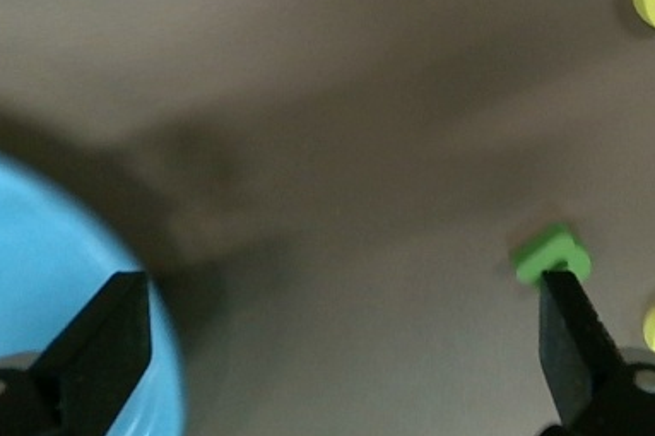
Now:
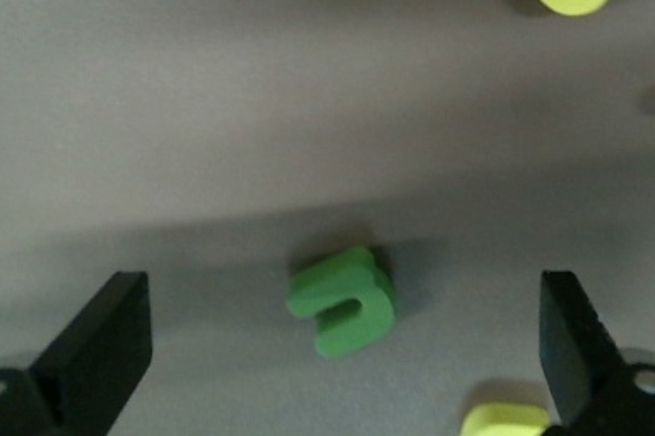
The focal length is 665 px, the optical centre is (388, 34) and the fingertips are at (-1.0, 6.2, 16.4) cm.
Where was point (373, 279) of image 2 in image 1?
[573, 242]
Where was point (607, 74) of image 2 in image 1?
out of view
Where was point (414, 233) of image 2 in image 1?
[592, 205]
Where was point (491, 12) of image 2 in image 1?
[622, 44]
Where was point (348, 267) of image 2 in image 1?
[556, 239]
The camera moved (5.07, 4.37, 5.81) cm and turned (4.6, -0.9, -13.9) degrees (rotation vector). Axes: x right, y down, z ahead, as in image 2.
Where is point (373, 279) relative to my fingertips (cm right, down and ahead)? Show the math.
Match in image 1: (573, 242)
Lens distortion: small
Corrected for the turn = (573, 242) rotated by (-4.6, 0.9, 13.9) degrees = (526, 344)
Parallax in x = 526 - 373 = 153 px
Pixels from centre = 526 - 388 = 138 px
Depth = (focal length · move right - pixels from centre · move ahead) / parallax = (665 · 5.07 - 138 · 5.81) / 153 = (3371.55 - 801.78) / 153 = 2569.77 / 153 = 16.8 cm
Right of the camera = (x - centre x) · depth / focal length = (373 - 388) · 16.8 / 665 = -0.4 cm
Down from the camera = (y - centre y) · depth / focal length = (279 - 34) · 16.8 / 665 = 6.2 cm
Offset = (right, down, depth) - fingertips = (-0.4, 6.2, 16.8) - (-1.0, 6.2, 16.4) = (0.6, 0.0, 0.4) cm
Is that point where the fingertips would close? yes
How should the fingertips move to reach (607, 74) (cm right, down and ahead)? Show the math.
Match in image 1: out of view, so can't triangulate
Depth by eye ≈ 16.1 cm
Right of the camera = (x - centre x) · depth / focal length = (607 - 388) · 16.1 / 665 = 5.3 cm
Down from the camera = (y - centre y) · depth / focal length = (74 - 34) · 16.1 / 665 = 1.0 cm
Offset = (right, down, depth) - fingertips = (5.3, 1.0, 16.1) - (-1.0, 6.2, 16.4) = (6.3, -5.2, -0.3) cm
Is that point where the fingertips would close? no
